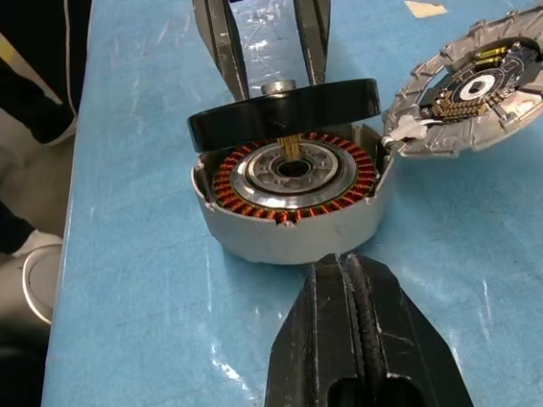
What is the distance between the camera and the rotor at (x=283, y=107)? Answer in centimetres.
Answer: 12.4 cm
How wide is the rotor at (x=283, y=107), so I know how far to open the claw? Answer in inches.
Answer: 0.5 in
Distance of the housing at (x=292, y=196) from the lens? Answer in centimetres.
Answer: 15.8 cm
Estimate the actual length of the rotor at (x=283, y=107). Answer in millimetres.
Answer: 71 mm
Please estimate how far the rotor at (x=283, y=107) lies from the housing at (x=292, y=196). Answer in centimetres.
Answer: 4.2 cm
